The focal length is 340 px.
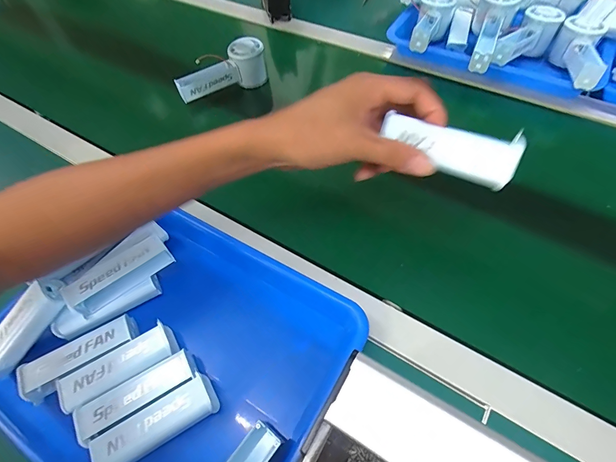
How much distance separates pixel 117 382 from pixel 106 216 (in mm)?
158

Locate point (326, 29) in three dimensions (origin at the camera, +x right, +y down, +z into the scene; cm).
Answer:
(4.0, -42.7, 72.4)

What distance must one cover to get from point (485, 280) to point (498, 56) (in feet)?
1.077

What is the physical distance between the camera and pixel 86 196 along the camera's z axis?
252mm

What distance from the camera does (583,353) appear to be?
447mm

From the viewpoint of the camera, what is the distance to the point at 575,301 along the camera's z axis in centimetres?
46.3

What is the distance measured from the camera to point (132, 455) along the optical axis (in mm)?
282

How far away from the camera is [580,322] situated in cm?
45.7

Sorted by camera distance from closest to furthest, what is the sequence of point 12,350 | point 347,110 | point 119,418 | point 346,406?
point 346,406
point 347,110
point 119,418
point 12,350

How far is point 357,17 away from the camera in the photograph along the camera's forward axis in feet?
2.385

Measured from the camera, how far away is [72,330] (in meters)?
0.344

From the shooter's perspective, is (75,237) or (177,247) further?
(177,247)

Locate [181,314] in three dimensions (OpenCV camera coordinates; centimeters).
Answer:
(-14.1, 9.3, 38.1)

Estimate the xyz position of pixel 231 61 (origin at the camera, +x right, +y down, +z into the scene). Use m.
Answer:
(-0.120, -0.266, 0.535)

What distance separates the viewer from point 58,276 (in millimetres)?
359

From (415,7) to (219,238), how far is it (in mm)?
530

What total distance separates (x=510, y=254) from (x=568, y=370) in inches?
6.49

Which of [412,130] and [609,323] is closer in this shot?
[412,130]

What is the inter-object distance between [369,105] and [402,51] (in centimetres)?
39.0

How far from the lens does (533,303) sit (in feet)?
1.592

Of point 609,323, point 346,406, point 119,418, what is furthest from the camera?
point 609,323

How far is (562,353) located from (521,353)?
48 millimetres

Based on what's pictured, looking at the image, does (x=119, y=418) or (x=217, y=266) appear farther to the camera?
(x=217, y=266)
